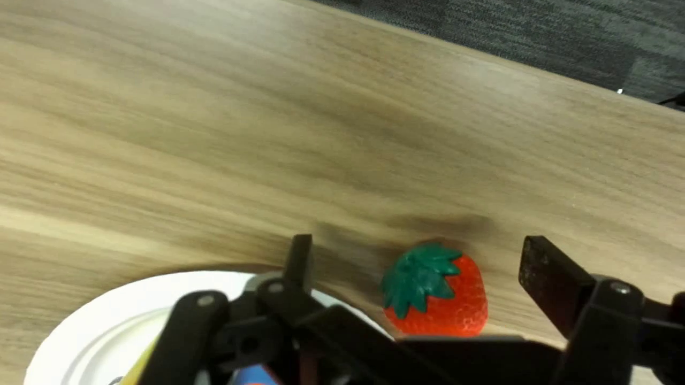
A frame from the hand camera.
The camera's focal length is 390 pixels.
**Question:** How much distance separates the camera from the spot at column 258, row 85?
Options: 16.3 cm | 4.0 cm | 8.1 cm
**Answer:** 16.3 cm

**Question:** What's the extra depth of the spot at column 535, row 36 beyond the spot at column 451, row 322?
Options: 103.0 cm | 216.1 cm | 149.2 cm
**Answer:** 103.0 cm

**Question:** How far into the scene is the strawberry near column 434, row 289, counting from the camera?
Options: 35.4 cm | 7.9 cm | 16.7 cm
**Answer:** 16.7 cm

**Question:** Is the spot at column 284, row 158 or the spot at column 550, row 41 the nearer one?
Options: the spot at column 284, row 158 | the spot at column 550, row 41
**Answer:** the spot at column 284, row 158

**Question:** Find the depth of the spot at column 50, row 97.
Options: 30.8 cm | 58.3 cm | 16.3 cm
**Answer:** 16.3 cm

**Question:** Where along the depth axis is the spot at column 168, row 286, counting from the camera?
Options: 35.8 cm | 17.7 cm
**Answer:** 17.7 cm

